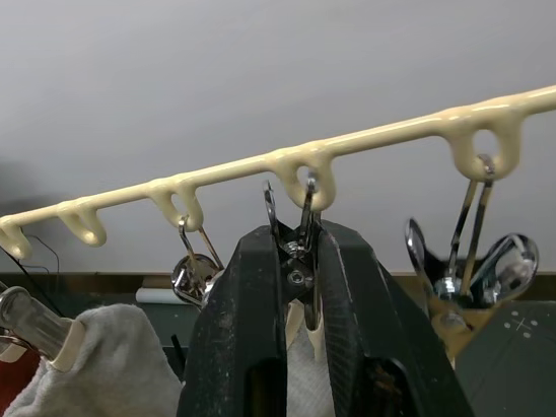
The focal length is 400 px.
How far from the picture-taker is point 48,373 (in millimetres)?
172

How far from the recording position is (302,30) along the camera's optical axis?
2.268 feet

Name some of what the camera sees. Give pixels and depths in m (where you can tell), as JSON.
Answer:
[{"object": "metal clip", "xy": [307, 202], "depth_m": 0.107}, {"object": "bare clip", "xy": [473, 267]}]

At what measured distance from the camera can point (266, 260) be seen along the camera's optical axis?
0.079 m

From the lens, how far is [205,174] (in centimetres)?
11.7

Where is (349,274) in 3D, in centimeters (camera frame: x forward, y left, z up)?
(7.6, -1.3, -1.2)

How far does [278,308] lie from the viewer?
68mm

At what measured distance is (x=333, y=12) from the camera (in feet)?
2.192

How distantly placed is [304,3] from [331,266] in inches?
26.99

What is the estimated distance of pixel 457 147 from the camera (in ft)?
0.329

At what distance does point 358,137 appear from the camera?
10.2 cm

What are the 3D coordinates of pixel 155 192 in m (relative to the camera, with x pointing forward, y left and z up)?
(0.124, 0.039, 0.005)

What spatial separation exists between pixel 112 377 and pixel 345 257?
0.507 ft
